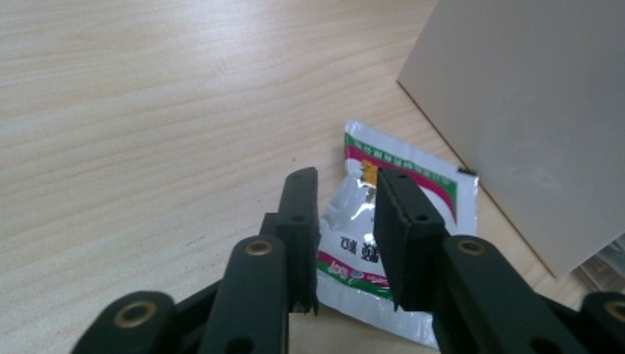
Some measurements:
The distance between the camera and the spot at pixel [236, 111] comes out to six inches.
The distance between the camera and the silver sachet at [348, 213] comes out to four inches.
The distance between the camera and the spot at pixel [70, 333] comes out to four inches.
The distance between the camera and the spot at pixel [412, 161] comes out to six inches.
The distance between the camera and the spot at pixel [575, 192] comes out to five inches.
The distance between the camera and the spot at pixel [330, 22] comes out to eight inches.
